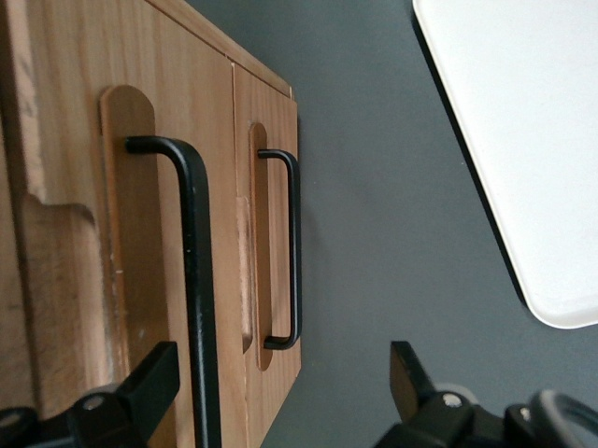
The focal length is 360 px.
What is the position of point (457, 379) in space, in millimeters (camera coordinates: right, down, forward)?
(173, 175, 402)

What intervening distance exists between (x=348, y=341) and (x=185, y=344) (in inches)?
11.07

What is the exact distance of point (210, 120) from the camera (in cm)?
22.2

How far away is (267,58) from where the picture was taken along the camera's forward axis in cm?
40.5

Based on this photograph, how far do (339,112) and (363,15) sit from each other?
100 mm

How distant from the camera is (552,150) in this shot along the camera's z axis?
344 millimetres

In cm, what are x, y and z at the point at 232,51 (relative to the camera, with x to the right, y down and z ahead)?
(-5.1, -12.5, 25.9)

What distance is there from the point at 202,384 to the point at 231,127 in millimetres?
166

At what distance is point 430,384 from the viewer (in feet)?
0.350

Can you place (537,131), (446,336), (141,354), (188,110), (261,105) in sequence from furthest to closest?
(446,336)
(537,131)
(261,105)
(188,110)
(141,354)

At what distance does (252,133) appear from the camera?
27.8 centimetres

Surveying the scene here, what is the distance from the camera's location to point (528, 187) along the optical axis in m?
0.354

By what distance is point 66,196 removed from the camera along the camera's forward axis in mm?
124

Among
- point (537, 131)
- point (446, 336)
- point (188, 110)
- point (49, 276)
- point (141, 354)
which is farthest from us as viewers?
point (446, 336)

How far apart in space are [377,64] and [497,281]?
0.853 feet

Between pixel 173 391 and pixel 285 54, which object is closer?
pixel 173 391

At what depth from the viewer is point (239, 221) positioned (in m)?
0.264

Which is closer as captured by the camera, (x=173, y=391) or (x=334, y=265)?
(x=173, y=391)

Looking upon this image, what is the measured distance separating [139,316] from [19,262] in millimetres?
53

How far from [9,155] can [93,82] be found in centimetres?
4.1

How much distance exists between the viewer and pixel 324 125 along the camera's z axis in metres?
0.401

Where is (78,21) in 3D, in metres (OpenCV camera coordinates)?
(-0.081, -0.074, 0.129)

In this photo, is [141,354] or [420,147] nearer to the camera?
[141,354]
